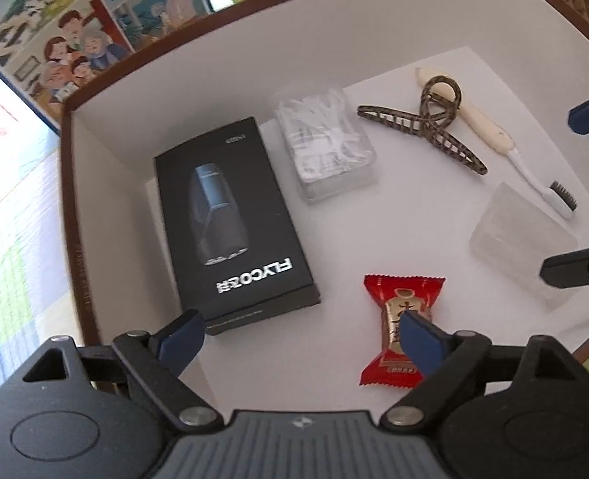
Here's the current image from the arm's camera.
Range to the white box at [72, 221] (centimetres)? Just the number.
15

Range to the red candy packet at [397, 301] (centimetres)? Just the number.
20

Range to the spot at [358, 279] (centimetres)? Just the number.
23

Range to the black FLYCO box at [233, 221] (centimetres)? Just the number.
21

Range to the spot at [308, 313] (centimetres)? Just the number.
23

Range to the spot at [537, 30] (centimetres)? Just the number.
19

